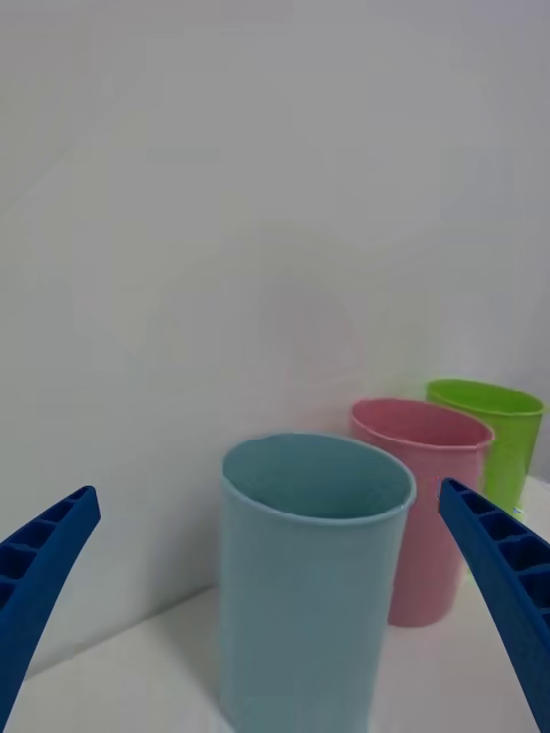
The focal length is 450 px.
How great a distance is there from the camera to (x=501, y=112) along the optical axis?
691 mm

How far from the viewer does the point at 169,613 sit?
1.650 feet

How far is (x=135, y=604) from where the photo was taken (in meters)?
0.48

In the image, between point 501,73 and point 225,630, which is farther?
point 501,73

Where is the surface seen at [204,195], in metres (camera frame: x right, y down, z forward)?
(-0.065, -0.164, 0.422)

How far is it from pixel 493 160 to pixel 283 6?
436mm

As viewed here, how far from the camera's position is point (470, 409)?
0.59 meters

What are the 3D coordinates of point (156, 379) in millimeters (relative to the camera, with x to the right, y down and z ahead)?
(-113, 10, 436)

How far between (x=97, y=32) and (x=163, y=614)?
55.5 cm

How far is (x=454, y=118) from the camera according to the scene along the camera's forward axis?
62.3 centimetres

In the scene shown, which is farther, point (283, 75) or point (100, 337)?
point (283, 75)

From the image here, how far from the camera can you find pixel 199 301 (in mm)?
445

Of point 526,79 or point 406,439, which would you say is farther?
point 526,79

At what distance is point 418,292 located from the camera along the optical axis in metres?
0.66

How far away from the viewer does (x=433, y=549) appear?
1.579 ft

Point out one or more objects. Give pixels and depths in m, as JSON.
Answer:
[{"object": "light blue bin", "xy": [309, 597], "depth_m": 0.324}, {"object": "pink bin", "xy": [435, 538], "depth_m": 0.478}, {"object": "lime green bin", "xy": [505, 435], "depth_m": 0.581}]

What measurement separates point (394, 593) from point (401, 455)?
0.541ft

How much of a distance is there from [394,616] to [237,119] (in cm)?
55.0
